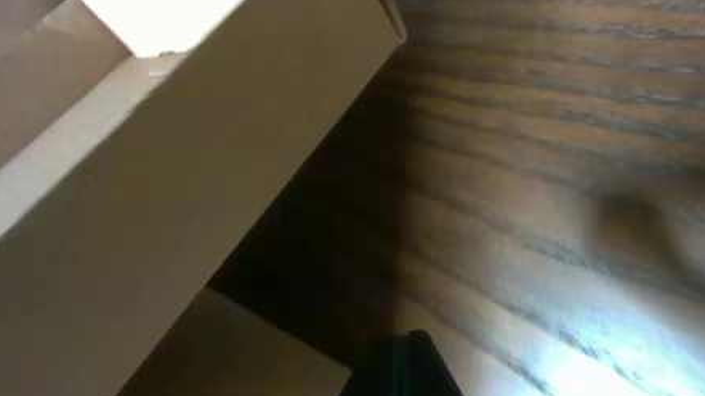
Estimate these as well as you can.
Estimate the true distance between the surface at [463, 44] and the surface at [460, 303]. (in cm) 7 centimetres
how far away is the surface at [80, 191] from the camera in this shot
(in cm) 9 centimetres
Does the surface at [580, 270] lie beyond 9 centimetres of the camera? yes
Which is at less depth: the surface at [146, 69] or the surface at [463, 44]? the surface at [463, 44]
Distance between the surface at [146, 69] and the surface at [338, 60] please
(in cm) 15 centimetres
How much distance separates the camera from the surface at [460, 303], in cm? 14 centimetres
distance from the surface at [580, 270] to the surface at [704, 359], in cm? 3 centimetres
